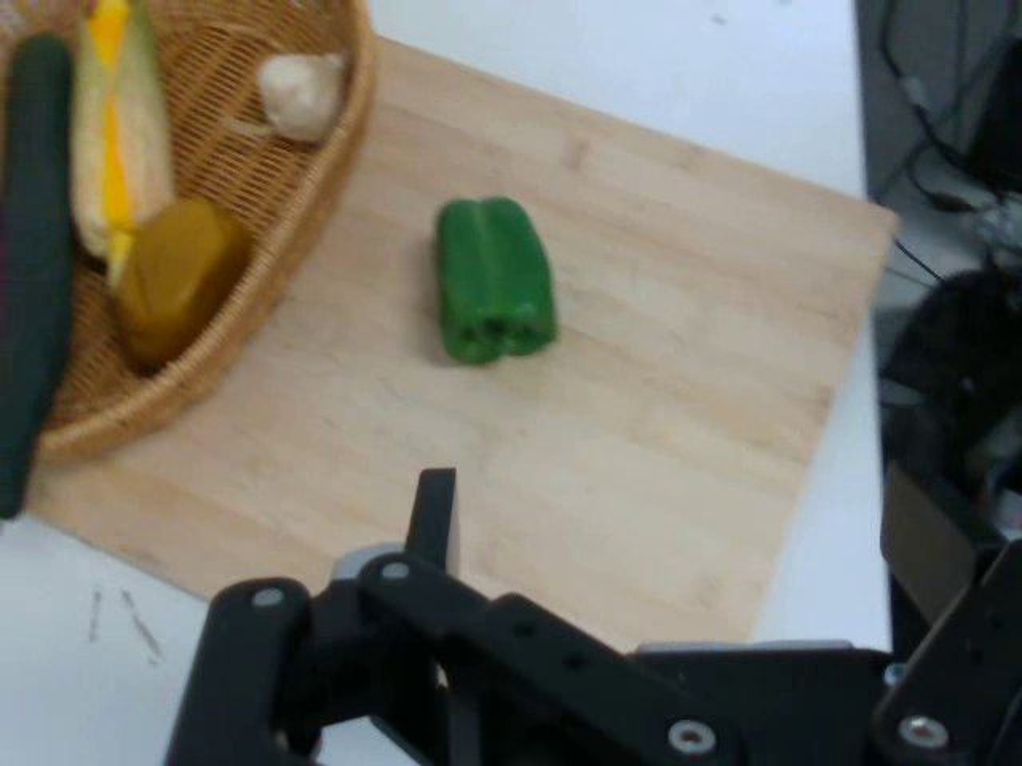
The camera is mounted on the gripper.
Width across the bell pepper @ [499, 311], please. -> 5.7 cm
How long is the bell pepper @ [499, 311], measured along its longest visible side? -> 8.5 cm
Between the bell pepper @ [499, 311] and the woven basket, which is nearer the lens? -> the bell pepper
